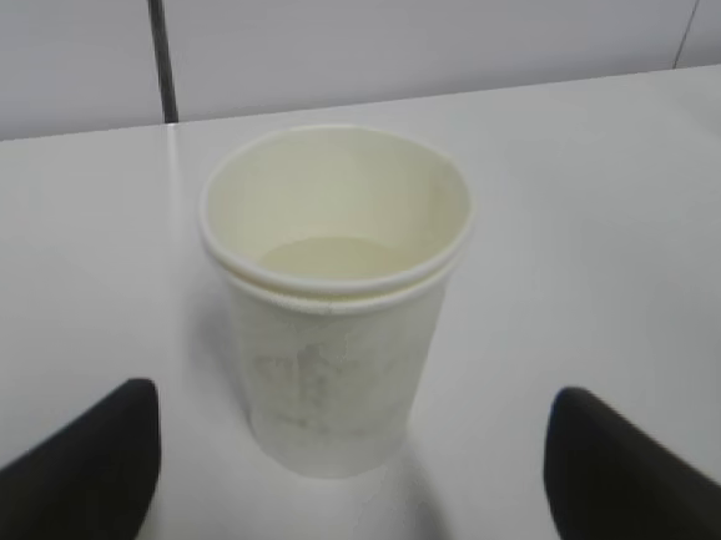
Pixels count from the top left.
cup pixel = (336,346)
the spot at (402,453) depth (from camera) (m) = 0.190
the spot at (522,110) distance to camera (m) = 0.397
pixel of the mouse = Not visible
